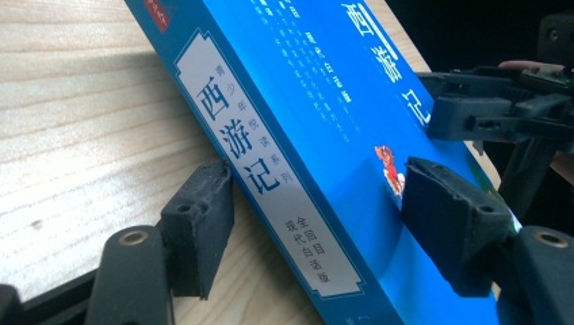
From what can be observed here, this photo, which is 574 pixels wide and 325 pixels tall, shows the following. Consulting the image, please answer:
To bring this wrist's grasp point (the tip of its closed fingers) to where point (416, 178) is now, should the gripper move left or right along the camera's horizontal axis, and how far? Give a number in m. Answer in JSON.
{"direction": "right", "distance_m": 0.029}

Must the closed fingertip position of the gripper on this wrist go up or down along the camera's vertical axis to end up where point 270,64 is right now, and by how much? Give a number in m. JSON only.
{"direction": "up", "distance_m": 0.041}

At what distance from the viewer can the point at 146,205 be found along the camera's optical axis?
0.100 meters

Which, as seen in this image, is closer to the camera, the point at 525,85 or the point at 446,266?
the point at 446,266

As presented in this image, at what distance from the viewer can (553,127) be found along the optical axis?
0.155m

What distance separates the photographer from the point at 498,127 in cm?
16.4

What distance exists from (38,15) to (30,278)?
90 millimetres

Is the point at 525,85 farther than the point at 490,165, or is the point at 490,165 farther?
the point at 490,165

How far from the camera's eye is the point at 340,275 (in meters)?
0.095

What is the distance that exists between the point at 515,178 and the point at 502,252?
19.3 cm

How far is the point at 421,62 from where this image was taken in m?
0.418

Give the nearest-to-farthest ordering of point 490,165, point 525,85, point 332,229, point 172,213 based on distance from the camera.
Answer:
point 172,213 → point 332,229 → point 525,85 → point 490,165

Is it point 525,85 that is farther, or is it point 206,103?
point 525,85

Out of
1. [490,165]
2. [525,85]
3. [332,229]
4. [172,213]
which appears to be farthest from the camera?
[490,165]

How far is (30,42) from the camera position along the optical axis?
3.86 inches

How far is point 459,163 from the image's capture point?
184 mm

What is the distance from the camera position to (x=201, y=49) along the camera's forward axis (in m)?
0.096

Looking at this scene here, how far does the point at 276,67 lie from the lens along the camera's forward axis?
0.102m

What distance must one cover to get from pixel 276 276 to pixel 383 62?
135 millimetres

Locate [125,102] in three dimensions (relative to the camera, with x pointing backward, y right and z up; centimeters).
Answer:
(-11.1, -6.2, 2.3)

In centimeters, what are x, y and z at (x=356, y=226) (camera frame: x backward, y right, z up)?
(-9.2, 2.2, -2.0)

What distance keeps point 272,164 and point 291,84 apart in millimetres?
30

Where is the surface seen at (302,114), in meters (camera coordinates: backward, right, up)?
(-0.100, 0.005, 0.016)

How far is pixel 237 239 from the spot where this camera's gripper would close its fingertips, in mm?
37

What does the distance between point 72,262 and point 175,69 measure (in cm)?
6.8

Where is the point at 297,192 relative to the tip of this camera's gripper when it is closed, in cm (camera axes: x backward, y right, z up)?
(1.9, -0.6, -0.2)
